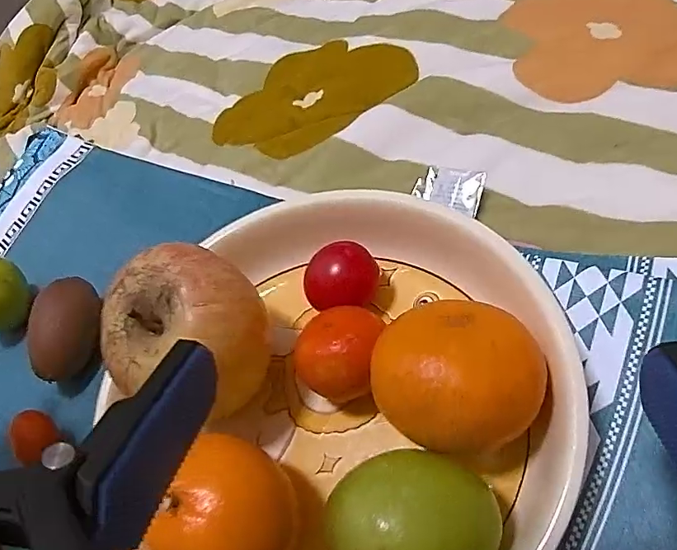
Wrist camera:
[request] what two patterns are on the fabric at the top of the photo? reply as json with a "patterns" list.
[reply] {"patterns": ["stripes", "flowers"]}
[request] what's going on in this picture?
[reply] a gripper is reaching over a round dish of colorful fruit, with a few more pieces lying beside it on a teal cloth and a patterned fabric behind.
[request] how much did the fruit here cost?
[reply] i can't tell what it cost from a photo.
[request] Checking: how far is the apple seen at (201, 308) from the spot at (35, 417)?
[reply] 145 millimetres
